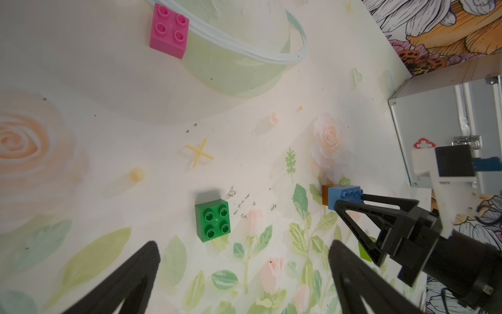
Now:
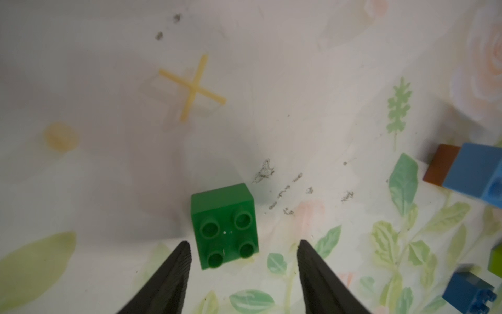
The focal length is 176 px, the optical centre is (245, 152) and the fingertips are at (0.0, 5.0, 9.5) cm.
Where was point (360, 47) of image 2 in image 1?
[270, 135]
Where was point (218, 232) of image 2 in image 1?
[212, 218]
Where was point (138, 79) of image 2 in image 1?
[176, 148]
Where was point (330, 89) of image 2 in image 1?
[259, 153]
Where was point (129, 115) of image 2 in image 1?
[170, 164]
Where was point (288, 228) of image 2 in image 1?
[244, 226]
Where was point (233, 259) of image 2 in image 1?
[218, 235]
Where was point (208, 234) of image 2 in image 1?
[208, 218]
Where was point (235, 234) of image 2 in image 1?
[220, 221]
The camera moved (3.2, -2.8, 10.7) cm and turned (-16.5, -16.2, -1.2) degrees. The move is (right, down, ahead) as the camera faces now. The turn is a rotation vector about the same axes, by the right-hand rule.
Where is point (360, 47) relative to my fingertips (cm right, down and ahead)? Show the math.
Match in image 1: (270, 135)
Lens distortion: small, but non-square pixels can throw off triangulation
Depth by eye ~ 10.8 cm
Right of the camera ~ 7.1 cm
Down from the camera ~ -6.0 cm
From the fingertips = (right, down, depth) - fingertips = (7.1, -6.0, 10.8) - (0.0, 5.0, 9.5) = (7.1, -11.0, 1.3) cm
Between the fingers? no
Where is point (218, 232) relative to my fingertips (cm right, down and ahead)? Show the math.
Match in image 1: (212, 218)
Lens distortion: small
Without the rotation = (212, 218) rotated by (16.5, 16.2, 1.2) degrees = (262, 164)
Shift in y = 164 - 232 = -68 px
Pixels from centre = 164 - 152 = 12 px
Depth = (focal length * move down - pixels from centre * move ahead) / shift = (176 * (-2.8) - 12 * 10.7) / (-68) = (-492.8 - 128.4) / (-68) = -621.2 / (-68) = 9.1 cm
Right of the camera ~ -1.4 cm
Down from the camera ~ 3.9 cm
From the fingertips = (right, down, depth) - fingertips = (-1.4, 3.9, 9.1) - (0.0, 5.0, 9.5) = (-1.4, -1.1, -0.4) cm
Between the fingers? maybe
